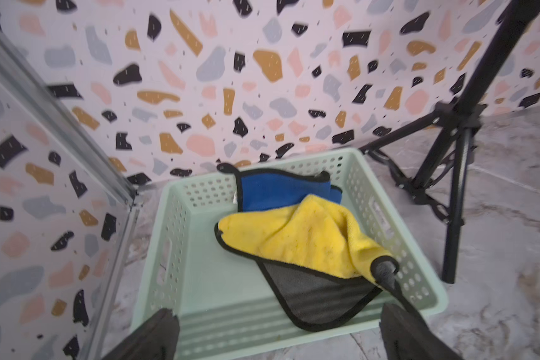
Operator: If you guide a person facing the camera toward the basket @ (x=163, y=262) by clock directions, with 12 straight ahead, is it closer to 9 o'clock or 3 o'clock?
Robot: 3 o'clock
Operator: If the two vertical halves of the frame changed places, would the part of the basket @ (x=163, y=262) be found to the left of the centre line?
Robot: no
